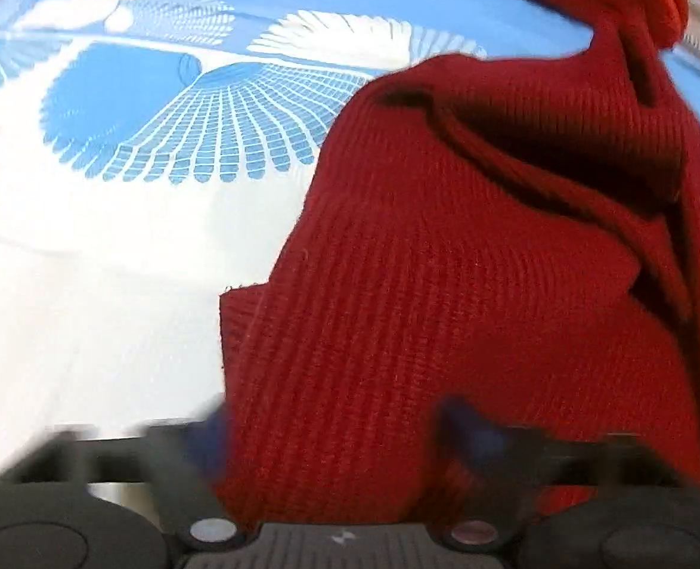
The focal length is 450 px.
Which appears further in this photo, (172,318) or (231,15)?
(231,15)

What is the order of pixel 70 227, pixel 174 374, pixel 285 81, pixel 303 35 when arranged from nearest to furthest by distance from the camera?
pixel 174 374, pixel 70 227, pixel 285 81, pixel 303 35

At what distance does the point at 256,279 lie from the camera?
22.6 cm

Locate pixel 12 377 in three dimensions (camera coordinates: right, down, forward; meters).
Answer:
(-0.169, 0.046, 0.172)

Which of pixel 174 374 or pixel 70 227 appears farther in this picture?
pixel 70 227

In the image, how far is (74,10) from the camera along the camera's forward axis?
1.197 feet

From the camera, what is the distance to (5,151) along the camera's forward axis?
0.245m

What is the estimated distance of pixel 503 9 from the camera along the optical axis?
521mm

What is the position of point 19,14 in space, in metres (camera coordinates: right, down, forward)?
(-0.411, -0.341, 0.359)

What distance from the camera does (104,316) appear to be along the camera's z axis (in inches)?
7.88

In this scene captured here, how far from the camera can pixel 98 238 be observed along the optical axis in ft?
0.730

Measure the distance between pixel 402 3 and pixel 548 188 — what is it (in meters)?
0.377

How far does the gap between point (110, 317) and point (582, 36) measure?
0.704 metres

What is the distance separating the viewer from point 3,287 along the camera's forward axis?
0.639 feet

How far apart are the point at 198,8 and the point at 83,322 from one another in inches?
14.31

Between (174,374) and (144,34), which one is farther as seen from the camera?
(144,34)

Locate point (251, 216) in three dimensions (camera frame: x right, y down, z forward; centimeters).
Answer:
(-5.6, -3.9, 24.7)

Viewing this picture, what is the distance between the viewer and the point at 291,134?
0.289m

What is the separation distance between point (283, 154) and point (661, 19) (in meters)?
0.642

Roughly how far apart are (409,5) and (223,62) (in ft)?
0.874

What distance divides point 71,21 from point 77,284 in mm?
361

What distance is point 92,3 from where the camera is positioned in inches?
14.79

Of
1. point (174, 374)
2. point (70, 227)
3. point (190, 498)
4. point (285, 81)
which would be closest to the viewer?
point (190, 498)
